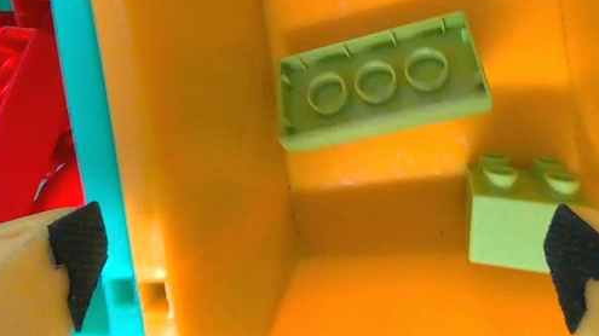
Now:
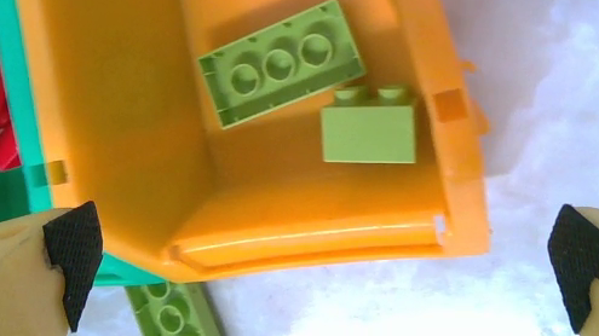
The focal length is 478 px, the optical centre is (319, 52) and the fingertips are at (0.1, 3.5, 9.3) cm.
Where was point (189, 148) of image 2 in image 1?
[274, 204]
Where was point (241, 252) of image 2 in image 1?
out of view
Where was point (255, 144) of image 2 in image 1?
[351, 200]
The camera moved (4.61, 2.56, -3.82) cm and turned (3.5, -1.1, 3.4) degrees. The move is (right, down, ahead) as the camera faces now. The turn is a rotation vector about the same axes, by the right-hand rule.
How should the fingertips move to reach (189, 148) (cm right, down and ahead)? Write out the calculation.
Match in image 1: (274, 204)
Lens distortion: small
With the camera's turn undone = (274, 204) rotated by (-3.5, 1.1, -3.4) degrees = (293, 239)
Parallax in x = 293 - 189 = 104 px
Pixels from centre = 293 - 319 = -26 px
Depth = (focal length * move right - pixels from centre * move ahead) / parallax = (478 * 4.61 - (-26) * (-3.82)) / 104 = (2203.58 - 99.32) / 104 = 2104.26 / 104 = 20.2 cm
Right of the camera = (x - centre x) * depth / focal length = (189 - 319) * 20.2 / 478 = -5.5 cm
Down from the camera = (y - centre y) * depth / focal length = (148 - 52) * 20.2 / 478 = 4.1 cm
Offset = (right, down, depth) - fingertips = (-5.5, 4.1, 20.2) - (0.1, 3.5, 9.3) = (-5.6, 0.6, 10.9) cm
Between the fingers? no
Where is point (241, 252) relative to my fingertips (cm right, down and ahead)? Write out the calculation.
Match in image 1: out of view, so can't triangulate
Depth by eye ≈ 16.6 cm
Right of the camera = (x - centre x) * depth / focal length = (241 - 319) * 16.6 / 478 = -2.7 cm
Down from the camera = (y - centre y) * depth / focal length = (252 - 52) * 16.6 / 478 = 6.9 cm
Offset = (right, down, depth) - fingertips = (-2.7, 6.9, 16.6) - (0.1, 3.5, 9.3) = (-2.8, 3.4, 7.3) cm
Between the fingers? no
